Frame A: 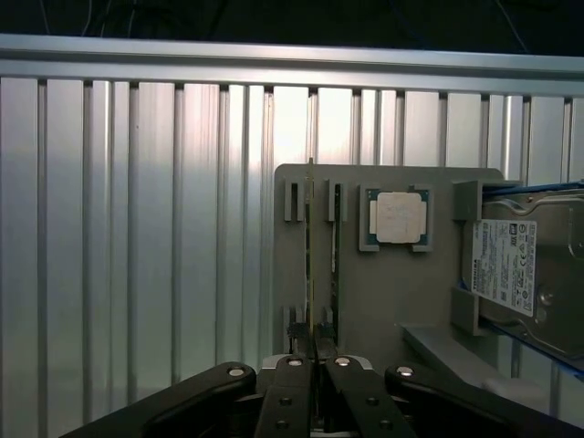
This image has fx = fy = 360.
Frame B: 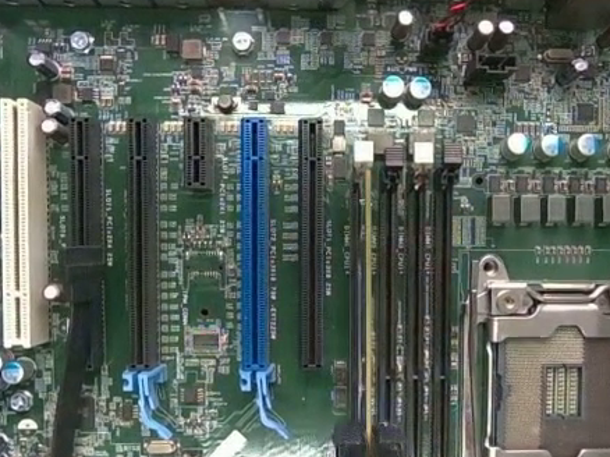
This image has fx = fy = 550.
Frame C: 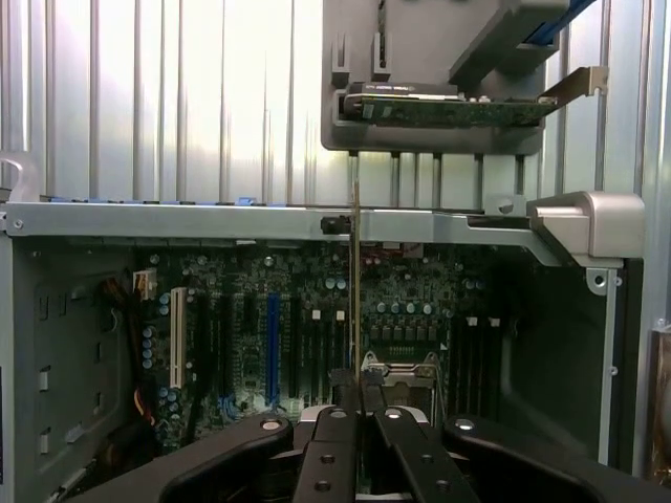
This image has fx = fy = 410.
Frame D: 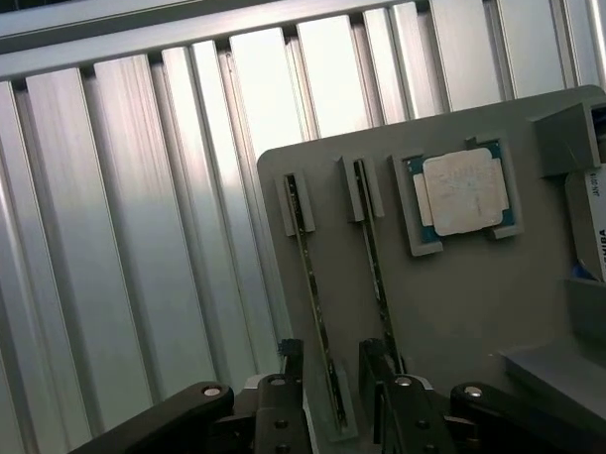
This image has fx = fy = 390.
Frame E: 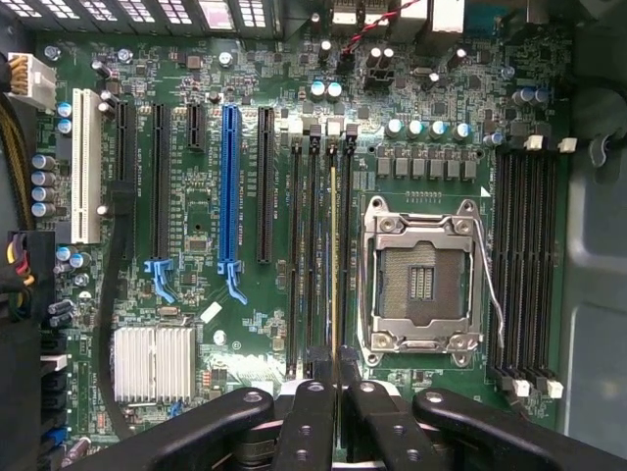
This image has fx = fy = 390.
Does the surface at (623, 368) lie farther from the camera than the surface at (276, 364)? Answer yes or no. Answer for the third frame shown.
no
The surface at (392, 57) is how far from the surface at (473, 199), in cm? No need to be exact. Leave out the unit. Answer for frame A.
15
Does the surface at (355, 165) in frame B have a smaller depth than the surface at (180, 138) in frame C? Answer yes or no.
yes
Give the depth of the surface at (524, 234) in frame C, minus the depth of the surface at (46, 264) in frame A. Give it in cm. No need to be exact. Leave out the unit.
-8
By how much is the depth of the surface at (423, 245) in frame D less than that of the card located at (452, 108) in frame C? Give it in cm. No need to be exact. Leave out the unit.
10
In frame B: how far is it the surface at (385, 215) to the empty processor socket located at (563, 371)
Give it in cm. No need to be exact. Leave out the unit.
9
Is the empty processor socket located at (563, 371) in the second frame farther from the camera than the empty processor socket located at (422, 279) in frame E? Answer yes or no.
no
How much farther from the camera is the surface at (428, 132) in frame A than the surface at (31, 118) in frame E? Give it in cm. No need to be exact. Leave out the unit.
11
